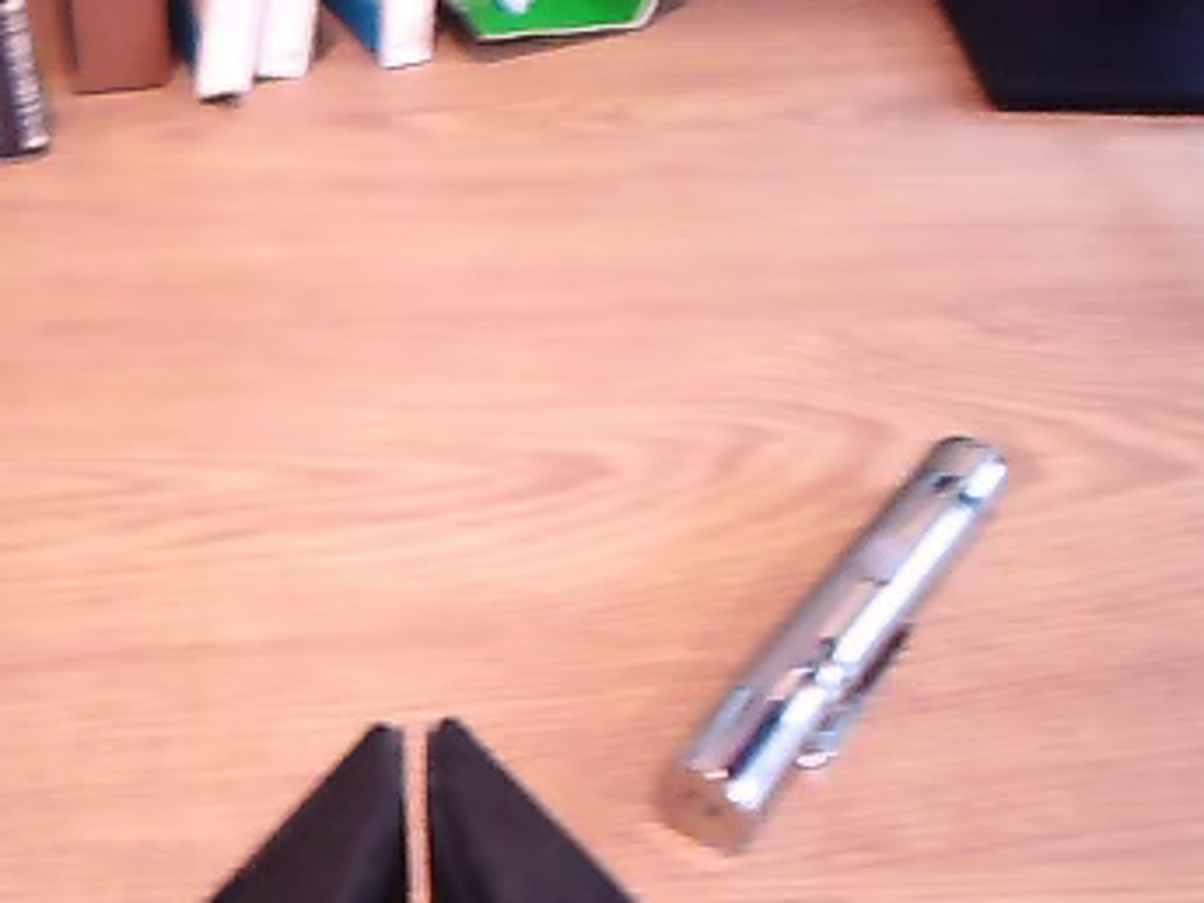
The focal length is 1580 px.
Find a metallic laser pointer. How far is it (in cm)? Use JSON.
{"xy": [845, 642], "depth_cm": 28.4}
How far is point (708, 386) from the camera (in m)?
0.36
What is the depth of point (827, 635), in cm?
28.5
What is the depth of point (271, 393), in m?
0.36
